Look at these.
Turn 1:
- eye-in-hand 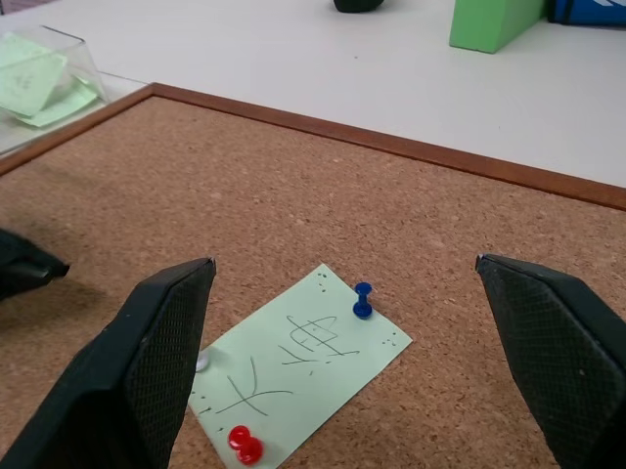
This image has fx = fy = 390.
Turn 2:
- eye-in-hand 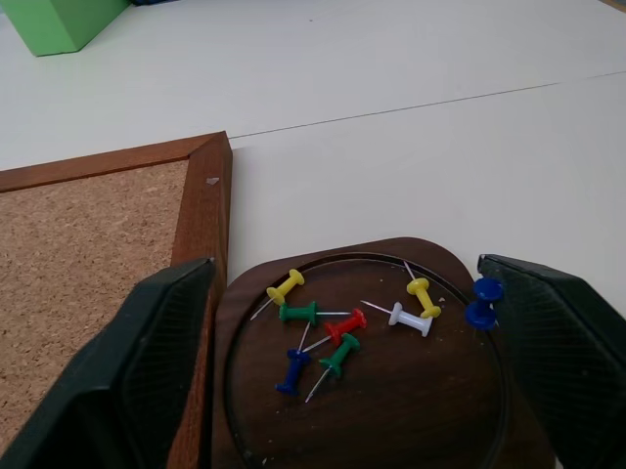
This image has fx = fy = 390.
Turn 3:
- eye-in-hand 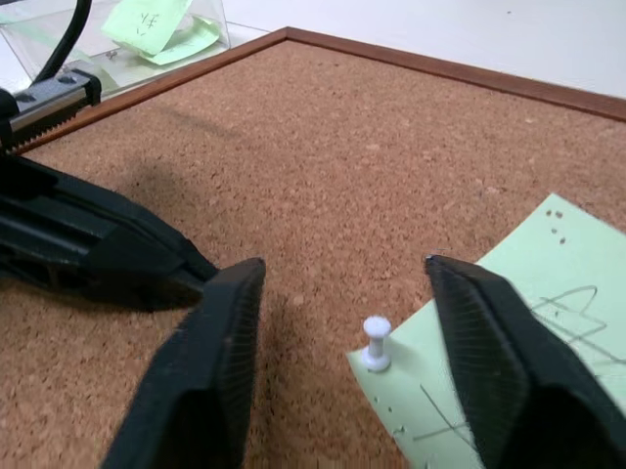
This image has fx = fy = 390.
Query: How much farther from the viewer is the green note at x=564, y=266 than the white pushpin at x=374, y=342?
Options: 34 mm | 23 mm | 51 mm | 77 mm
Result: 23 mm
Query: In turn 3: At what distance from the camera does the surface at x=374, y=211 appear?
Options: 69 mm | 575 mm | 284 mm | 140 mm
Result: 140 mm
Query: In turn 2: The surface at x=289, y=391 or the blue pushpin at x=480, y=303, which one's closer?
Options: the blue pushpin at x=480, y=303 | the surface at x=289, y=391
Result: the blue pushpin at x=480, y=303
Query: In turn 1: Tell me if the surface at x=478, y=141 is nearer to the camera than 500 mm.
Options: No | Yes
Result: Yes
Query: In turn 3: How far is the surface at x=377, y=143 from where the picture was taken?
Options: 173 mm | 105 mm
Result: 173 mm
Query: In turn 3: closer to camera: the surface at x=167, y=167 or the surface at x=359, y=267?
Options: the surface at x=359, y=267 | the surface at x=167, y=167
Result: the surface at x=359, y=267
